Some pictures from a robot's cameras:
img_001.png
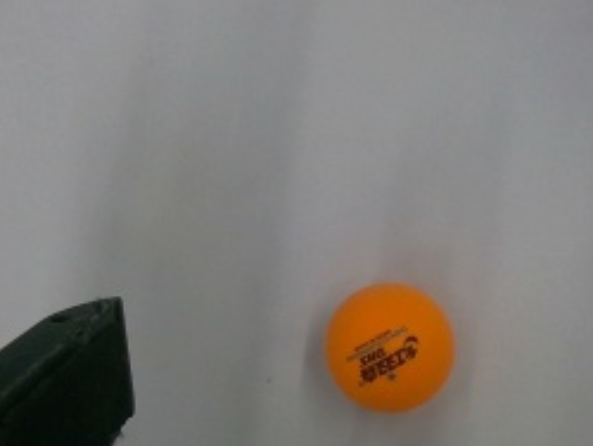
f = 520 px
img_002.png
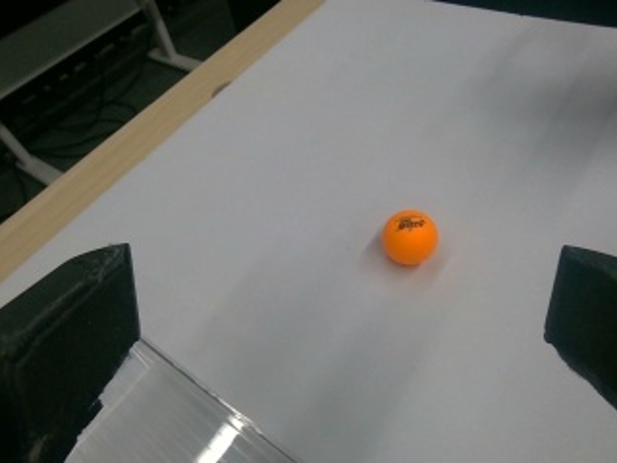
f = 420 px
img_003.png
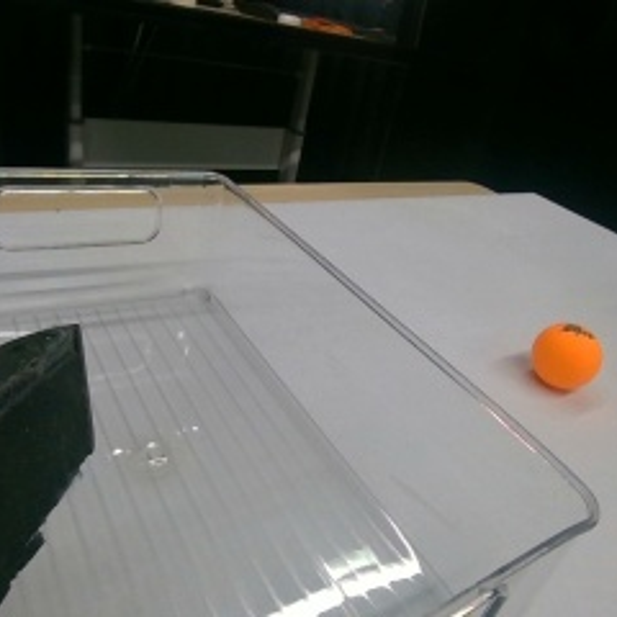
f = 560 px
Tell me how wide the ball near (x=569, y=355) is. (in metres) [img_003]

0.043 m

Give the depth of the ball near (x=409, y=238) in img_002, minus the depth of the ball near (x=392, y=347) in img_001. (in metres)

0.149 m

